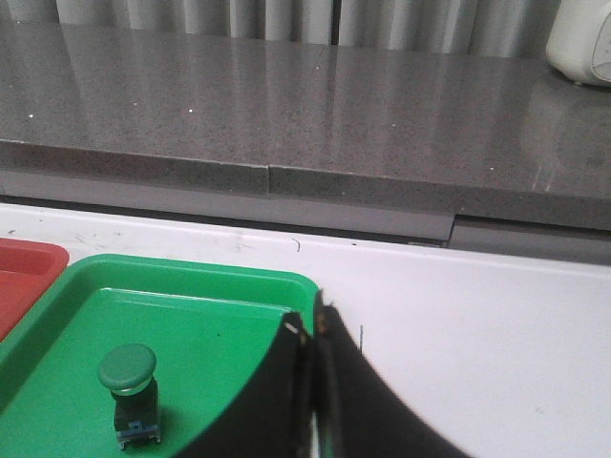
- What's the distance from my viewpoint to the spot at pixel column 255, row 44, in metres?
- Around 1.017 meters.
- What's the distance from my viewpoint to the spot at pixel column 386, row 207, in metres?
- Around 0.559 meters.
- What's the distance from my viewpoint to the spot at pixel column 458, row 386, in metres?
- Around 0.414 meters.
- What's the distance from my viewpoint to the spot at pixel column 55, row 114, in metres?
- Around 0.652 meters.
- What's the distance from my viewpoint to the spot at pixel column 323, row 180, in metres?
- Around 0.549 meters.
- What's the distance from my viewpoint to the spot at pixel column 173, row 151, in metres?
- Around 0.573 meters.
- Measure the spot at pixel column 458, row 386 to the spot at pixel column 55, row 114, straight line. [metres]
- Around 0.606 meters.
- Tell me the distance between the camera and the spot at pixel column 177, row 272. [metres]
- Around 0.484 meters.
